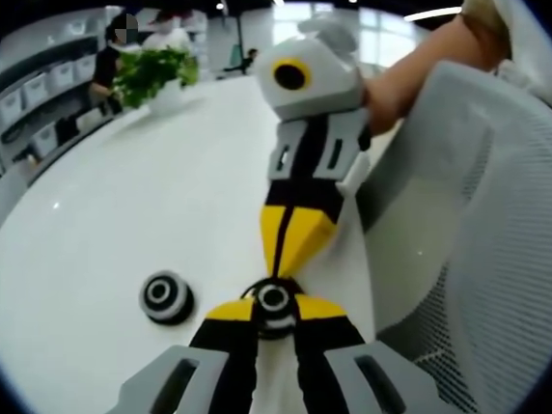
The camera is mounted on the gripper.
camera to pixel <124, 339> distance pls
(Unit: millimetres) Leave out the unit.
108

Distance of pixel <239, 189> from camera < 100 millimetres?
No.

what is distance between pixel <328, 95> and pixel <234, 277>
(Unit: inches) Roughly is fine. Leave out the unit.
6

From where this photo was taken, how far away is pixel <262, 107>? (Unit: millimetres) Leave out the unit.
549

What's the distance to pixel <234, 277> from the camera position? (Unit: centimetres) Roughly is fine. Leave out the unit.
16

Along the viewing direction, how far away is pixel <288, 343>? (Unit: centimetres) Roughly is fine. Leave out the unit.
12

